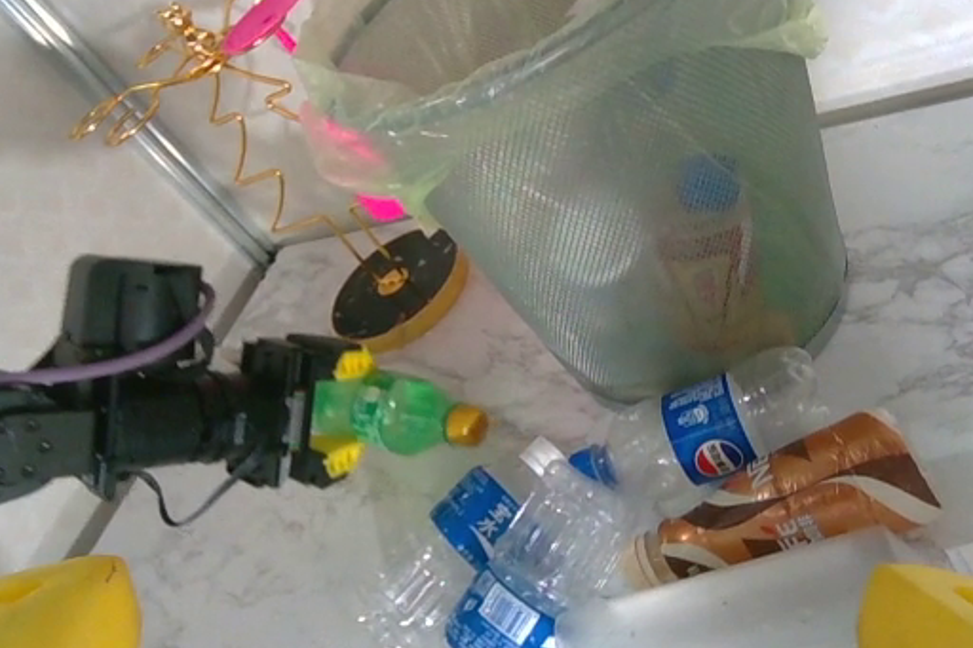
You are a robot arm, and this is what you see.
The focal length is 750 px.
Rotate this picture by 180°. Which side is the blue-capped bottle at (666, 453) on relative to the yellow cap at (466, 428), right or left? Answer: left
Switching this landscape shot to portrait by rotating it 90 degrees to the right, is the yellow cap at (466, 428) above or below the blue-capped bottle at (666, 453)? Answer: above
